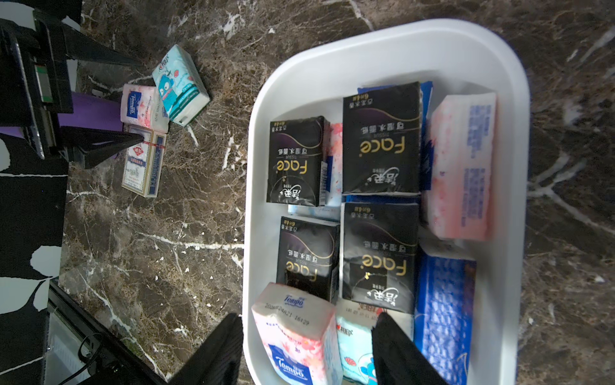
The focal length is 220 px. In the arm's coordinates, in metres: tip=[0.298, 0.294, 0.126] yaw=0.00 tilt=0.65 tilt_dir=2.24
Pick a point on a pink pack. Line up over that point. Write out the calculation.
Pink pack: pixel (455, 202)
Where the gripper would land: (342, 280)
Gap right in the picture ≈ 0.065 m
Gap up in the picture ≈ 0.050 m
Picture right, in the arm's axes = (cos(yaw), sin(yaw)) = (cos(0.00), sin(0.00)) = (1.000, 0.000)
Picture up, in the arm's axes = (-sin(yaw), cos(yaw)) = (0.000, 1.000)
Move = gap right * picture right + gap up * picture up = 0.065 * (1.000, 0.000) + 0.050 * (0.000, 1.000) = (0.065, 0.050) m
Goal = tip + move = (0.298, 0.294) + (0.065, 0.050) = (0.363, 0.344) m
Distance to move = sqrt(0.065^2 + 0.050^2) = 0.082 m
Lined up before the move (within 0.02 m)? 0.082 >= 0.02, so no
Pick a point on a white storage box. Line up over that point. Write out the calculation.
White storage box: pixel (449, 52)
Where the gripper would land: (342, 280)
Gap right in the picture ≈ 0.063 m
Gap up in the picture ≈ 0.130 m
Picture right, in the arm's axes = (cos(yaw), sin(yaw)) = (cos(0.00), sin(0.00)) = (1.000, 0.000)
Picture up, in the arm's axes = (-sin(yaw), cos(yaw)) = (0.000, 1.000)
Move = gap right * picture right + gap up * picture up = 0.063 * (1.000, 0.000) + 0.130 * (0.000, 1.000) = (0.063, 0.130) m
Goal = tip + move = (0.298, 0.294) + (0.063, 0.130) = (0.361, 0.424) m
Distance to move = sqrt(0.063^2 + 0.130^2) = 0.144 m
Lined up before the move (within 0.02 m)? 0.144 >= 0.02, so no
